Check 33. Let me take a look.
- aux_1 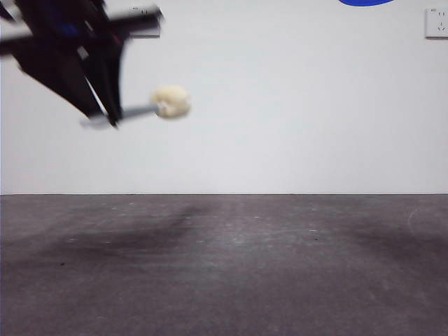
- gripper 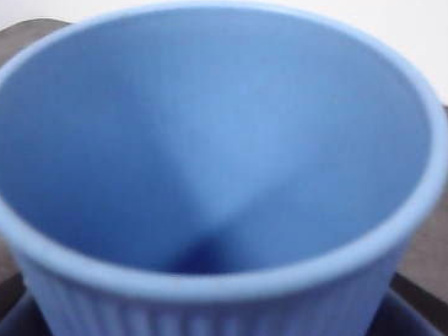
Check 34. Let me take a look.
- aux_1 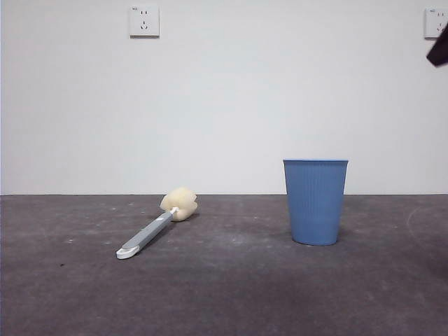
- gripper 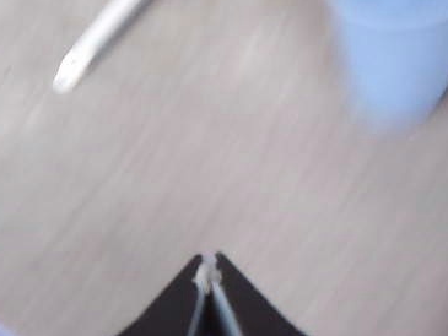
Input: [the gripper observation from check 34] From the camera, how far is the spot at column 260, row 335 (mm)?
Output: 92 mm
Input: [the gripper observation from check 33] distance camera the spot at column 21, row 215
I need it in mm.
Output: 91 mm
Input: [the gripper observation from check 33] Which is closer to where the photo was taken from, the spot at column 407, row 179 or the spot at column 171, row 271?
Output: the spot at column 407, row 179
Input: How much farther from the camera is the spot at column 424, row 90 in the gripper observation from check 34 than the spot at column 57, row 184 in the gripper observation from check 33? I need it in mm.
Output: 210 mm
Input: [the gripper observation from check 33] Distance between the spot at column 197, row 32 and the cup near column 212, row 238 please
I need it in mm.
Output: 58 mm
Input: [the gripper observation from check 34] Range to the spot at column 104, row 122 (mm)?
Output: 397 mm
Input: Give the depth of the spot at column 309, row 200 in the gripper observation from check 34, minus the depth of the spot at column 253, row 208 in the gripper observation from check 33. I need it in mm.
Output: 194 mm
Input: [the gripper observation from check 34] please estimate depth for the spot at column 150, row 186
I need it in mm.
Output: 361 mm
